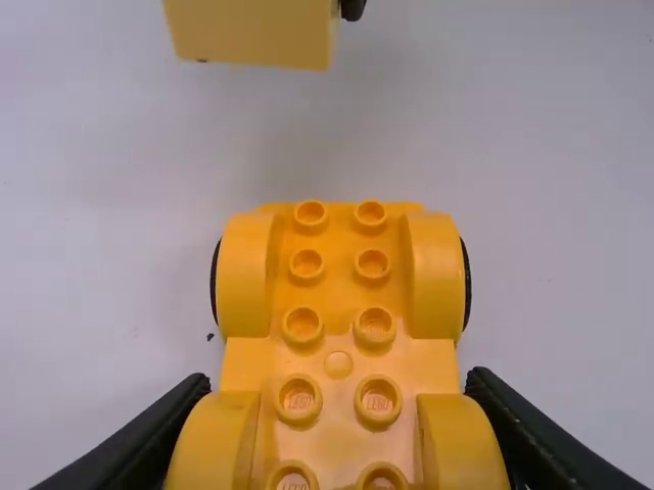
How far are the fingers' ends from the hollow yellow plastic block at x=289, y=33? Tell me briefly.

Something like 0.080 metres.

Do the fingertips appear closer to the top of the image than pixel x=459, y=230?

No.

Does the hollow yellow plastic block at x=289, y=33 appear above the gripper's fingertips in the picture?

Yes.

